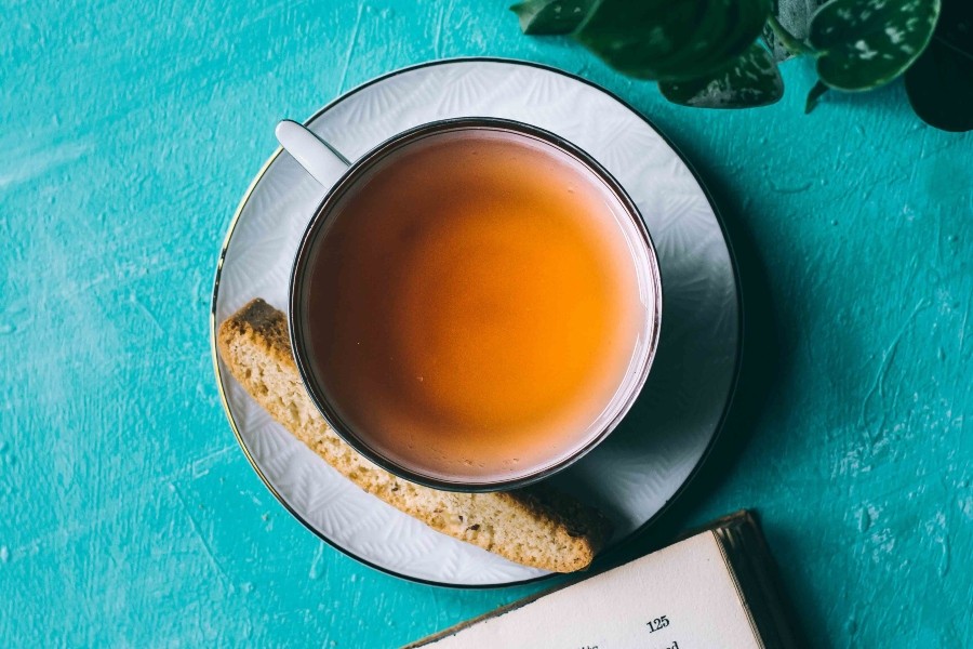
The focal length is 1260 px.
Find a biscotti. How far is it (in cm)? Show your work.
Pixel: (448, 513)
Endpoints: (217, 344), (587, 565)
Size in pixels = √((587 - 217)² + (565 - 344)²) = 431 px
True size ≈ 12.7 cm
Depth = focal length · true size / size in pixels = 1260 · 12.7 / 431 = 37.1 cm
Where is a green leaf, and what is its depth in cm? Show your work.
Pixel: (731, 84)
Endpoints: (666, 97), (780, 74)
Size in pixels = √((780 - 666)² + (97 - 74)²) = 116 px
True size ≈ 3.0 cm
Depth = focal length · true size / size in pixels = 1260 · 3.0 / 116 = 32.6 cm
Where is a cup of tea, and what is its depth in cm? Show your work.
Pixel: (471, 300)
Endpoints: (280, 124), (611, 429)
Size in pixels = √((611 - 280)² + (429 - 124)²) = 450 px
True size ≈ 12.1 cm
Depth = focal length · true size / size in pixels = 1260 · 12.1 / 450 = 33.9 cm
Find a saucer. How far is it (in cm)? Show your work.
Pixel: (669, 383)
Endpoints: (215, 366), (734, 266)
Size in pixels = √((734 - 215)² + (366 - 266)²) = 529 px
True size ≈ 15.3 cm
Depth = focal length · true size / size in pixels = 1260 · 15.3 / 529 = 36.4 cm
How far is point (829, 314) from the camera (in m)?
0.39
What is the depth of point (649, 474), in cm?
36.5
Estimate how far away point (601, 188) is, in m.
0.33
